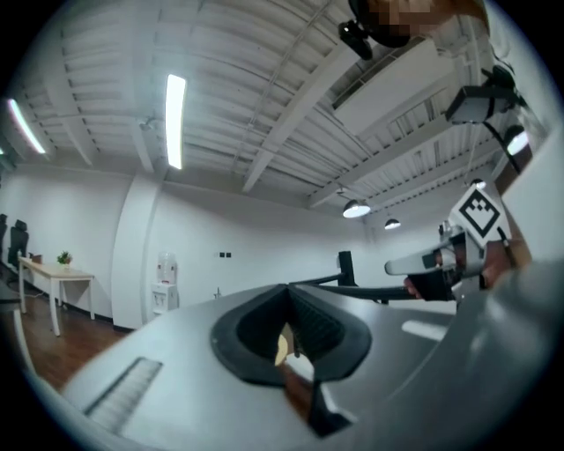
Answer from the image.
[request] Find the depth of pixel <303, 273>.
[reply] around 2.92 metres
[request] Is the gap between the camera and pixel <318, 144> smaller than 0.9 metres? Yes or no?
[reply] no
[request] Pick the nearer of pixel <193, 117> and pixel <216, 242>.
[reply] pixel <193, 117>
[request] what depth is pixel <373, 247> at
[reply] around 5.06 metres
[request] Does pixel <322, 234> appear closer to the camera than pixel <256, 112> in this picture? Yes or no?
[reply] no
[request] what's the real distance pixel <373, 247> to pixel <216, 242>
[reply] around 5.85 metres
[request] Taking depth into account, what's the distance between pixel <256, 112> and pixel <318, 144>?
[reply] around 1.05 metres
